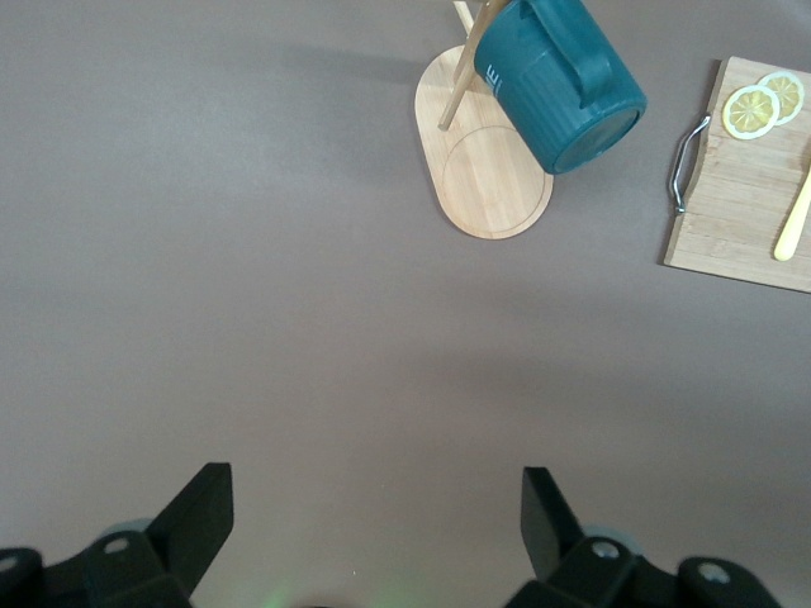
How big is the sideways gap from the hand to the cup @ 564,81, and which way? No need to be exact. Right: 11cm
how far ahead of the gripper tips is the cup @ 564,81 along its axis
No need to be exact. Approximately 16cm
